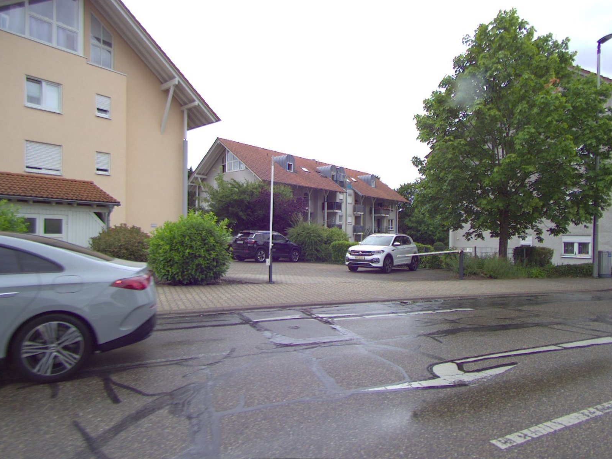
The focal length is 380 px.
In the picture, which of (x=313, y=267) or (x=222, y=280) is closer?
(x=222, y=280)

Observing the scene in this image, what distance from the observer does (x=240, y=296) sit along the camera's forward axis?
822 centimetres

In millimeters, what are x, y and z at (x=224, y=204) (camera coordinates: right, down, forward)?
(-5652, -1661, 25918)

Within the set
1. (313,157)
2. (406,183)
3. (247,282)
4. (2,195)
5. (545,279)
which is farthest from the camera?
(406,183)

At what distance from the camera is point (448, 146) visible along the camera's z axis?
13.8 meters

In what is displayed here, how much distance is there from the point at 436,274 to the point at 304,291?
21.0ft

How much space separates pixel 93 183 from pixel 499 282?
15213 mm

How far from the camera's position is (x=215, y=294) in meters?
8.20

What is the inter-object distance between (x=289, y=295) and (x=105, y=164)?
1508 cm

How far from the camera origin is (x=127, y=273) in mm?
3947

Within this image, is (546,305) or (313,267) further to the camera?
(313,267)

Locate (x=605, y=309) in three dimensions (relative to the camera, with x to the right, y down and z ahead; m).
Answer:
(6.15, 1.58, 7.95)

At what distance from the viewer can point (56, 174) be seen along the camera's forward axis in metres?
14.6

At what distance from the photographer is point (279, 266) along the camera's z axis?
1528 cm

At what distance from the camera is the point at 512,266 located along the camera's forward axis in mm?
14891

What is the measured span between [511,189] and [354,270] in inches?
273

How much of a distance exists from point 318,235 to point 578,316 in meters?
16.3

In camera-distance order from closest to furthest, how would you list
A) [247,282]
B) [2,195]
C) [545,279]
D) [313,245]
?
[247,282], [2,195], [545,279], [313,245]

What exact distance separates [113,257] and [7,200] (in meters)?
8.49

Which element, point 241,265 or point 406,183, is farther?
point 406,183

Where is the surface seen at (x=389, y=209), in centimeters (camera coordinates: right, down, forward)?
(1356, -316, 6152)

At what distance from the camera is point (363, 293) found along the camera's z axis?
903 centimetres

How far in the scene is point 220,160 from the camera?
147 feet
